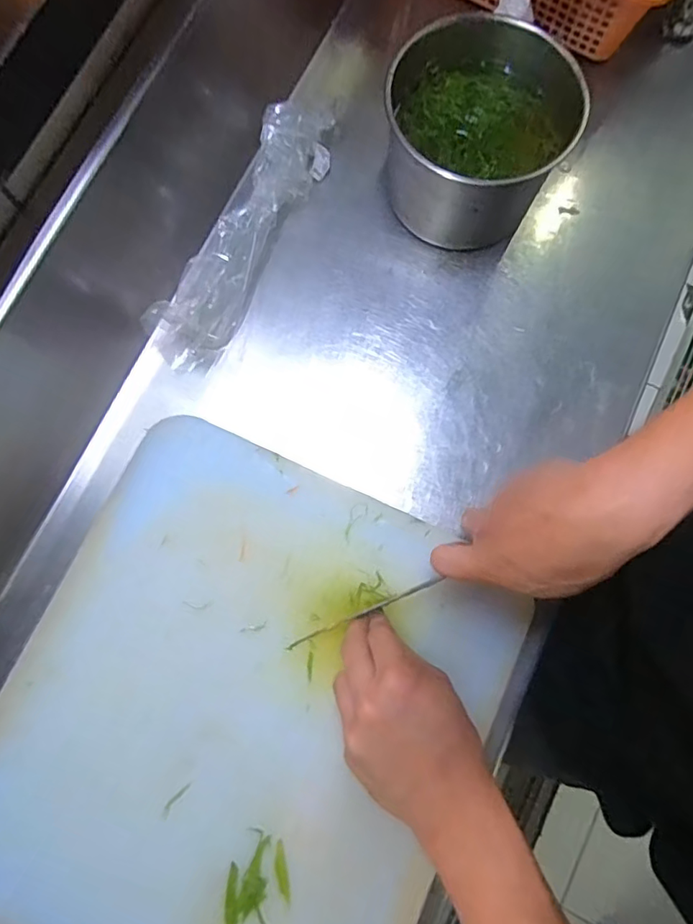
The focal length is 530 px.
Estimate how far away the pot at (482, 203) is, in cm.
47.6
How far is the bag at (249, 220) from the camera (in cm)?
48.9
